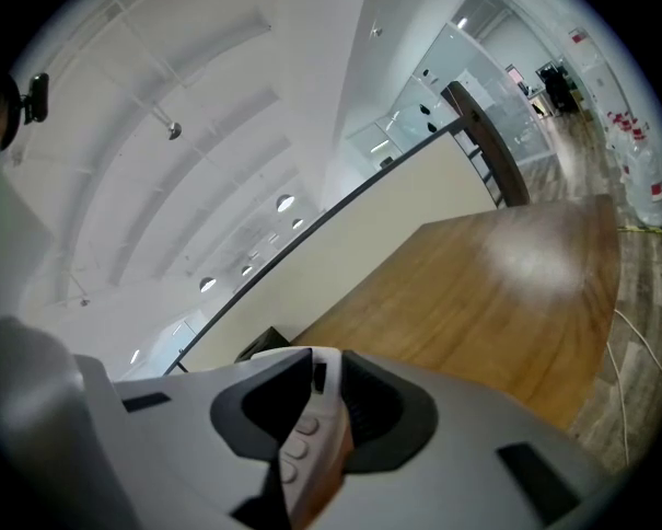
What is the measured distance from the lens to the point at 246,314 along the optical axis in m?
0.581

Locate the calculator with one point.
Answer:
[306, 438]

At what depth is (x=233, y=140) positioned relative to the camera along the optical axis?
2.461 metres

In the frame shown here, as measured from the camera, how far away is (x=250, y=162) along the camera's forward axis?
122.26 inches

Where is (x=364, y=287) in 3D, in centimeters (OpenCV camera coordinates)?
(11.7, 7.7, 55.8)

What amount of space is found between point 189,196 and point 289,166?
2.497m

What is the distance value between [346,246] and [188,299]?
5976 millimetres

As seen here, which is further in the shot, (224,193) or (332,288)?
(224,193)

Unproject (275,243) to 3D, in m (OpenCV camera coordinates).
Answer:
(-1.728, -0.666, 4.935)

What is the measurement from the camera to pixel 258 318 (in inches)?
23.11

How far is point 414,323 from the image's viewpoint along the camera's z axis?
10.77 inches

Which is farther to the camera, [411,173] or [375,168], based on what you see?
[375,168]

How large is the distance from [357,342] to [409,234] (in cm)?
48.1

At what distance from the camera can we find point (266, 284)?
58.0cm

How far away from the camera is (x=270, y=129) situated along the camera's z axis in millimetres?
2756

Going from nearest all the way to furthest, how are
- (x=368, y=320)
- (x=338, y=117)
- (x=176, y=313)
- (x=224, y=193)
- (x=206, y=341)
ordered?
(x=368, y=320), (x=206, y=341), (x=338, y=117), (x=224, y=193), (x=176, y=313)

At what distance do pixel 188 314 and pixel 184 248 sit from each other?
8.254 ft

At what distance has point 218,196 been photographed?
10.620 feet
